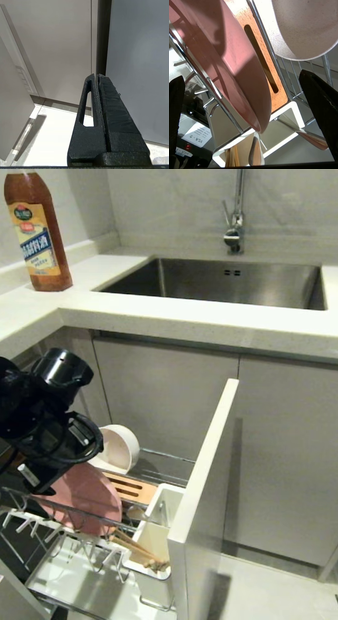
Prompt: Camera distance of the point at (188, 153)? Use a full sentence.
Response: The camera is separated from the point at (188, 153) by 23.4 inches.

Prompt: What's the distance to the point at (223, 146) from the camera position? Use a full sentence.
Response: In this image, the depth of the point at (223, 146) is roughly 9.5 inches.

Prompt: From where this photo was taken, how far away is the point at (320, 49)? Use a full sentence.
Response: The image puts the point at (320, 49) at a depth of 6.9 inches.

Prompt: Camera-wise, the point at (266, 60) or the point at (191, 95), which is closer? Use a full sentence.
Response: Of the two, the point at (266, 60) and the point at (191, 95), the one nearest the camera is the point at (266, 60).

